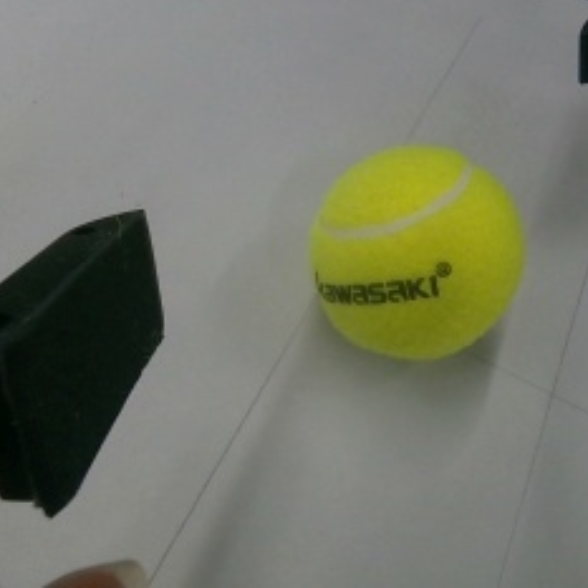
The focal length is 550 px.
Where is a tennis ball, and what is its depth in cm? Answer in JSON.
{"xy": [417, 230], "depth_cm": 14.6}
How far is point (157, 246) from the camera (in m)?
0.198
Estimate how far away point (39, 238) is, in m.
0.190
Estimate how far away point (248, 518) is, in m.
0.161
